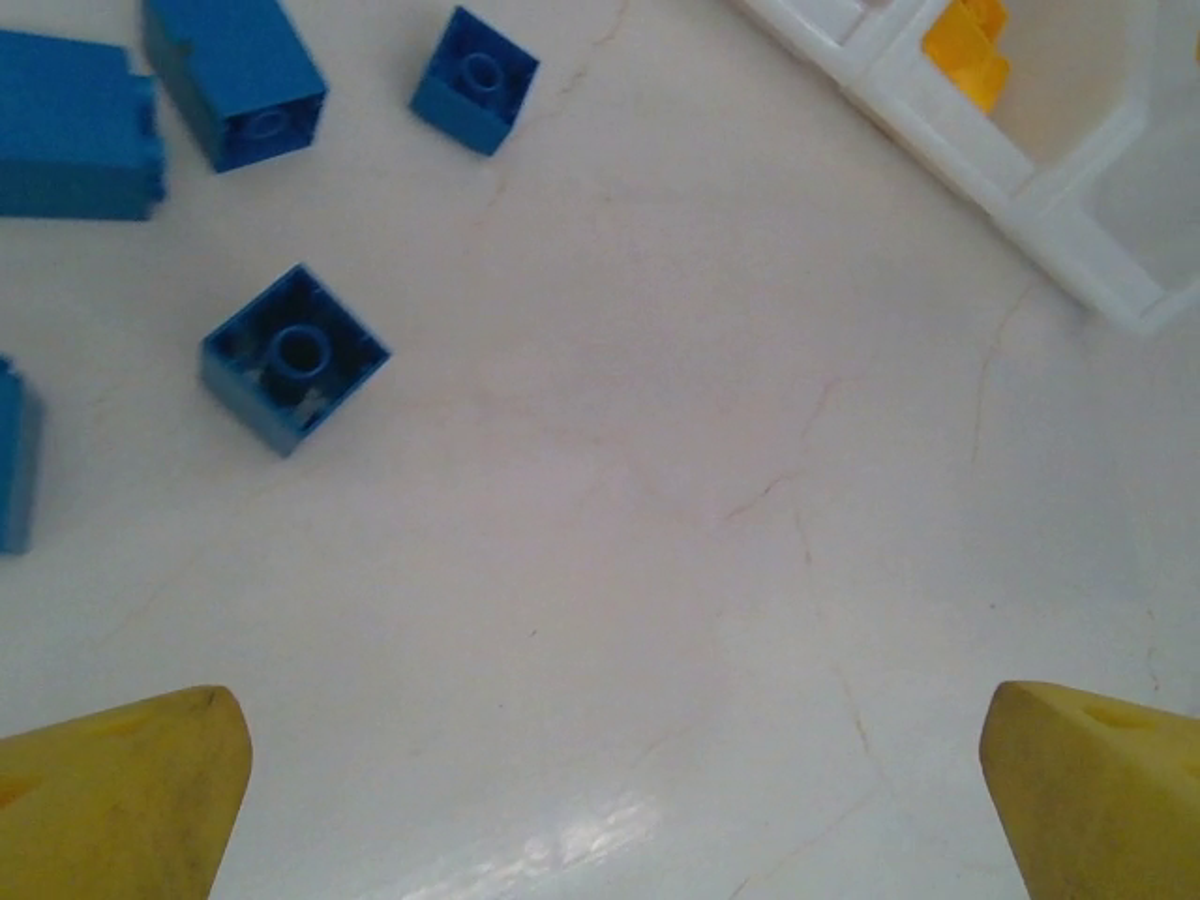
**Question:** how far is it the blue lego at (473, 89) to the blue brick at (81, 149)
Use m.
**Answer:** 0.113 m.

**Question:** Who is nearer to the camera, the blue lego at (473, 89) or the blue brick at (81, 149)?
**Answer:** The blue brick.

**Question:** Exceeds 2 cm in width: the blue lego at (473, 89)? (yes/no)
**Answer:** Yes.

